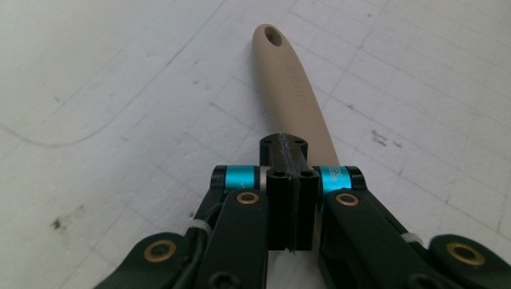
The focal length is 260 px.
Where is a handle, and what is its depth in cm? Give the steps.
Position in the image: (289, 99)
Edges: (268, 107), (311, 90)
Size in the image = √((311 − 268)² + (107 − 90)²) = 46 px
Physical size ≈ 1.9 cm
Distance = focal length × physical size / size in the image = 260 × 1.9 / 46 = 10.7 cm
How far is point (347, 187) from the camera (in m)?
0.078
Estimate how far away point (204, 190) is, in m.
0.113
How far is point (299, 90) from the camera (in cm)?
10.2
